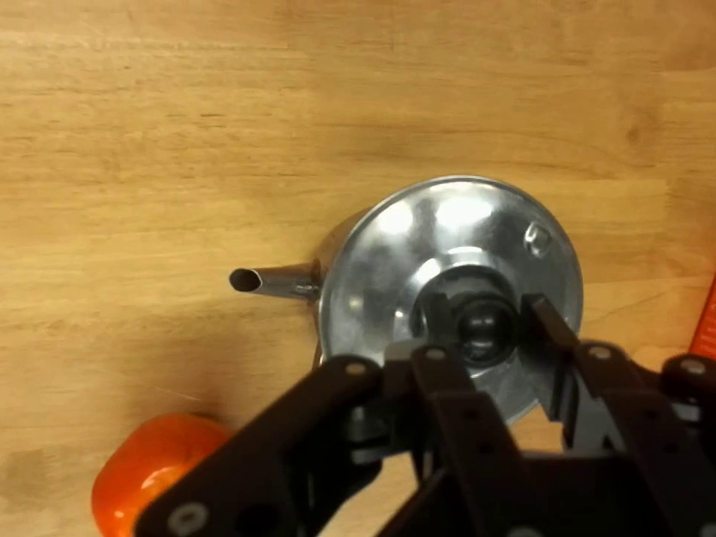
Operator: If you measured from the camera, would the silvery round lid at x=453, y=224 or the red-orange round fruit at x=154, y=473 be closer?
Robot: the silvery round lid
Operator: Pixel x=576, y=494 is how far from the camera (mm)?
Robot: 84 millimeters
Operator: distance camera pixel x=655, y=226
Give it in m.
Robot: 0.402 meters
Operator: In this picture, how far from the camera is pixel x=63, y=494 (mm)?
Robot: 348 millimeters
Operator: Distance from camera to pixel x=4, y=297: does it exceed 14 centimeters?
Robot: yes
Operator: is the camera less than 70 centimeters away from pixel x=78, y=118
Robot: yes
